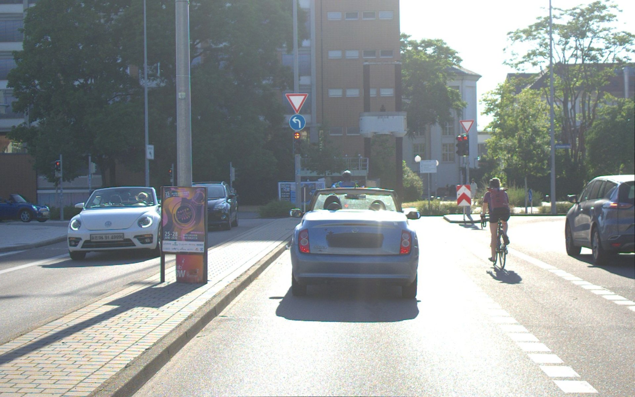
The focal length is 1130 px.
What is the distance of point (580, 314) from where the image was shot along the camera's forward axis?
13.3m

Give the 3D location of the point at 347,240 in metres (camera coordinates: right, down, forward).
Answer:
(0.40, 0.56, 13.98)

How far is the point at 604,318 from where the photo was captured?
42.0ft

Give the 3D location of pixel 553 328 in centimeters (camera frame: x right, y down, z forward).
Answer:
(251, 140, 1193)

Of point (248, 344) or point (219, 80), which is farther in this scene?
point (219, 80)

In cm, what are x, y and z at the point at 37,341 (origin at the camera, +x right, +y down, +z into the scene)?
(-232, 122, 947)

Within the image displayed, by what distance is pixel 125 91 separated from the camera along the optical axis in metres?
78.2

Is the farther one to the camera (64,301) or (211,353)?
(64,301)

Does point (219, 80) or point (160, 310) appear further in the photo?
point (219, 80)

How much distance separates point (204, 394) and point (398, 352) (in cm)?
256

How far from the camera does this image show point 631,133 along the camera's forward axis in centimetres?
7128

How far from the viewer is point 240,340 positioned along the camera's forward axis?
10.6 meters

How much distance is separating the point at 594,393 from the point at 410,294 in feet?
22.6

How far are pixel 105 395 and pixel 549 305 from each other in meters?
7.97

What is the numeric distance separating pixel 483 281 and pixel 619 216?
14.0 feet

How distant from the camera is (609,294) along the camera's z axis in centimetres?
1556

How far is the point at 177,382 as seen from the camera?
27.7 ft

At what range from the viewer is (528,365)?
9432 millimetres

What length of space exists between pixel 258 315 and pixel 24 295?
3.97m

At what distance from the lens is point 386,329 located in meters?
11.7

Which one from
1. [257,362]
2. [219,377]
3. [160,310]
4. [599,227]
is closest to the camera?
[219,377]

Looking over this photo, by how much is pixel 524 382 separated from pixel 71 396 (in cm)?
347

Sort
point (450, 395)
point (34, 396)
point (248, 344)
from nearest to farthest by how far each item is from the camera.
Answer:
point (34, 396), point (450, 395), point (248, 344)
